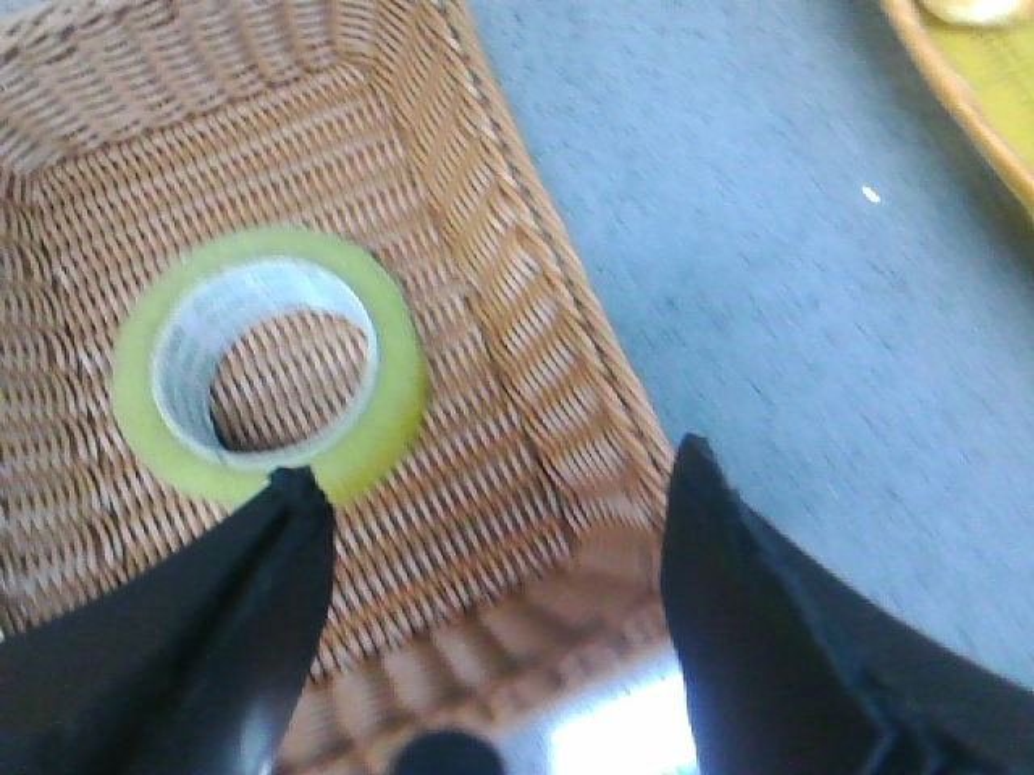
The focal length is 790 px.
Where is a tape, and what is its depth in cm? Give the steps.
Pixel: (246, 278)
Opposite edges: (113, 368), (423, 363)
Size in the image = √((423 - 113)² + (368 - 363)²) = 310 px
Physical size ≈ 11.3 cm
Distance = focal length × physical size / size in the image = 790 × 11.3 / 310 = 28.8 cm
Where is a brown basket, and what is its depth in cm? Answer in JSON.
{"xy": [167, 125], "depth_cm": 38.0}
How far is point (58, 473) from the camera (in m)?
0.316
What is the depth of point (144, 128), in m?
0.377
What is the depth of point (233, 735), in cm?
8.4
